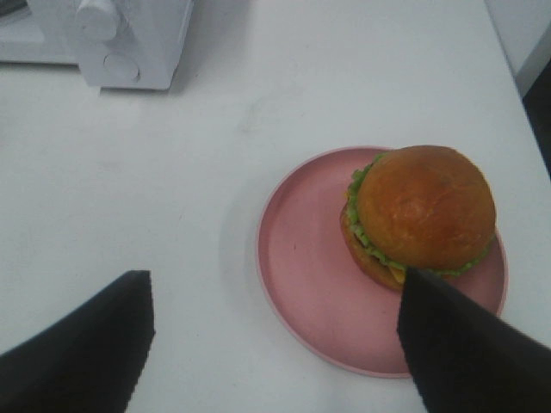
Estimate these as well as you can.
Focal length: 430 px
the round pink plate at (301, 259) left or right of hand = right
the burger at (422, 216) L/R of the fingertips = right
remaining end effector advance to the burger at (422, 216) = 17.4 cm
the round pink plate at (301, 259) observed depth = 38.6 cm
